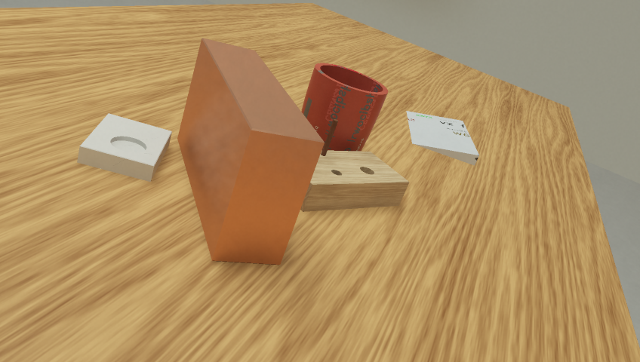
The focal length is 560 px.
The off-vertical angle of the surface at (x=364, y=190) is 0 deg.
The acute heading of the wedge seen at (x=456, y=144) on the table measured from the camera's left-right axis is 85 deg.
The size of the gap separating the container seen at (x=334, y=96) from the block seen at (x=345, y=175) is 1.2 centimeters.
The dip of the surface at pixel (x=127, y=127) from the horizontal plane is 0 deg.
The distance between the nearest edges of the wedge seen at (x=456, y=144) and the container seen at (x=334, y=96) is 11.7 centimeters.
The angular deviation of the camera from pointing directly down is 66 deg.
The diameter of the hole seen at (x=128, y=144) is 2.4 centimeters.
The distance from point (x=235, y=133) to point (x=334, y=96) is 18.4 centimeters.
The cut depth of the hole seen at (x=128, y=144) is 0.3 centimeters.
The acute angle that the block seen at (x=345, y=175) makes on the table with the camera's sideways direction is 36 deg.
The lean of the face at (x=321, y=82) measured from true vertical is 0 deg.
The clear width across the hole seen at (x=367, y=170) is 1.3 centimeters.
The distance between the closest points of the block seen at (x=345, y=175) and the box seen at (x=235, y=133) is 2.4 centimeters.
